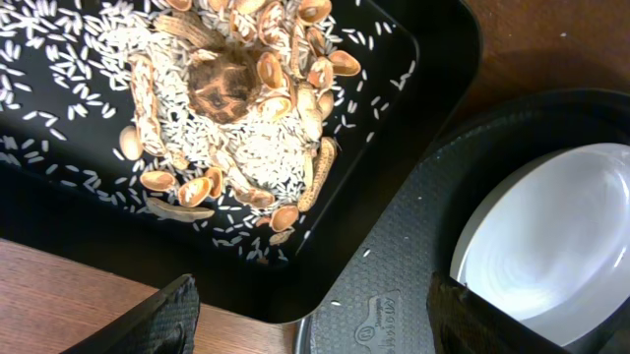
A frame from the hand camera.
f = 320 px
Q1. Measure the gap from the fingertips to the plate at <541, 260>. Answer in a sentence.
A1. The plate at <541, 260> sits 10.1 in from the gripper's fingertips.

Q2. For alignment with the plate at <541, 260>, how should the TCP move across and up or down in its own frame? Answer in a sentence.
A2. Aligning the claw with the plate at <541, 260> in gripper coordinates takes 7.5 in right and 4.2 in down.

